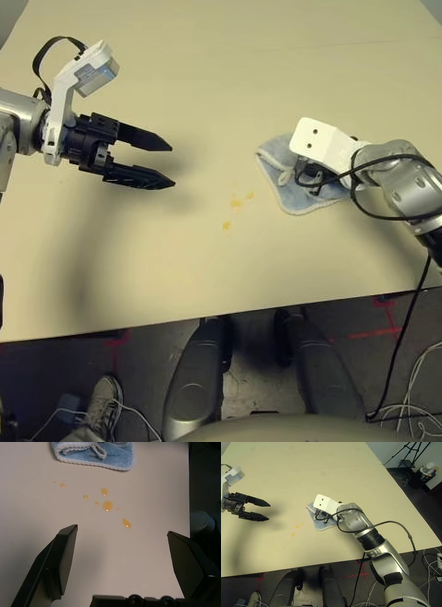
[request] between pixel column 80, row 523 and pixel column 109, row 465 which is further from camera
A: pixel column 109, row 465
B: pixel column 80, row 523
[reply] A
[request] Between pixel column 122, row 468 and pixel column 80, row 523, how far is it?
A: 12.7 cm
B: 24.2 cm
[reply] A
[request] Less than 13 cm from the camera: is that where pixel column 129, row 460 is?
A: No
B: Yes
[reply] A
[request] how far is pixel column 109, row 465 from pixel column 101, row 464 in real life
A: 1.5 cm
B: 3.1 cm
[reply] A
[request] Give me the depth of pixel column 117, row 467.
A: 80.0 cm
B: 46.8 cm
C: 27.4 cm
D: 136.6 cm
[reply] C
